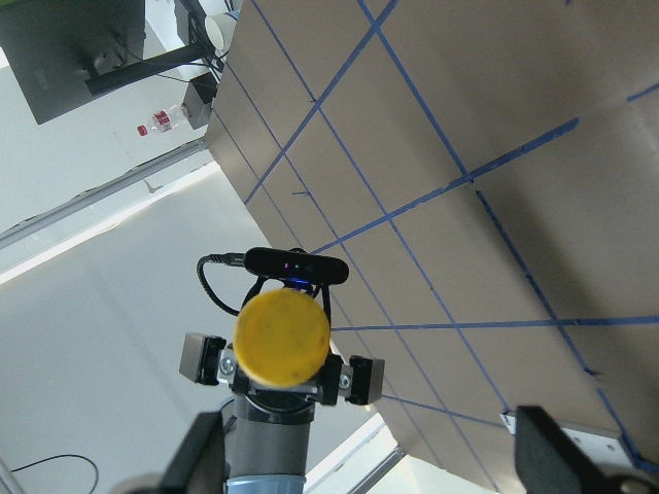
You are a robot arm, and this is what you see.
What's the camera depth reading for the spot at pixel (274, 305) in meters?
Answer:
Close to 0.196 metres.
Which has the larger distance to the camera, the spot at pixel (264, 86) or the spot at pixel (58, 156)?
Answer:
I think the spot at pixel (58, 156).
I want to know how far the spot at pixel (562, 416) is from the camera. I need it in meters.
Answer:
0.771 metres.
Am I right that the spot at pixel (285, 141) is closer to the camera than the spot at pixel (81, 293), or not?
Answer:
Yes
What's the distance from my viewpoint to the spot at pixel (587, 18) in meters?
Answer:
It's roughly 0.428 metres from the lens.
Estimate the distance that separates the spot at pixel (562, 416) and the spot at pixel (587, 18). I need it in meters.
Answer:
Estimated: 0.607 metres.
